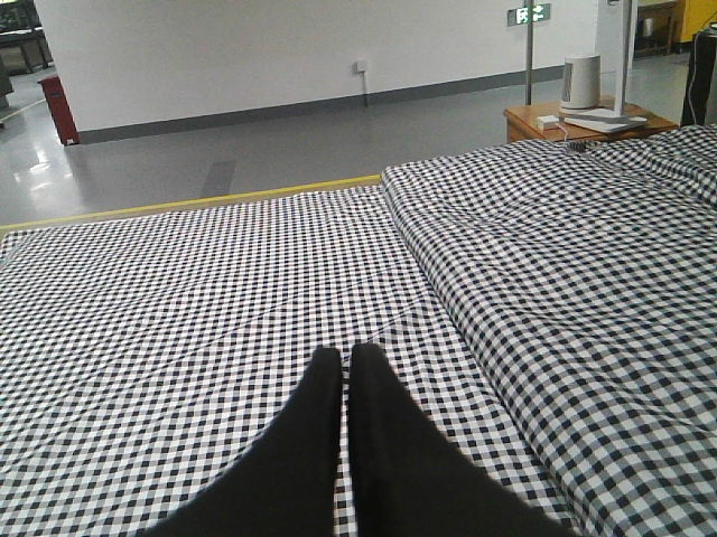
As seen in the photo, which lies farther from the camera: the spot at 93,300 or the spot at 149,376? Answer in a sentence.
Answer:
Of the two, the spot at 93,300 and the spot at 149,376, the farther is the spot at 93,300.
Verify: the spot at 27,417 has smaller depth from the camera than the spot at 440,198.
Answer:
yes
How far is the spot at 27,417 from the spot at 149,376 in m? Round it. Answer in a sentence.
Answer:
A straight line from the spot at 27,417 to the spot at 149,376 would be 0.18m long.
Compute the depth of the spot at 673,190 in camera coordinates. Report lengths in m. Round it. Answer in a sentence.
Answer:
The picture puts the spot at 673,190 at a depth of 1.09m.
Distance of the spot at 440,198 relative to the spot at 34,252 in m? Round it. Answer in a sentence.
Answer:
From the spot at 34,252 to the spot at 440,198 it is 1.04m.
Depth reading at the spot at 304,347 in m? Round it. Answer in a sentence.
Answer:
From the lens, the spot at 304,347 is about 0.91m away.
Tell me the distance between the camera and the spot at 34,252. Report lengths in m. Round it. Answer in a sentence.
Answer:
From where the picture was taken, the spot at 34,252 is about 1.44m away.
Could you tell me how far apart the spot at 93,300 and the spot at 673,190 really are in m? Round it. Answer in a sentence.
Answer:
A string stretched from the spot at 93,300 to the spot at 673,190 would measure 1.18m.
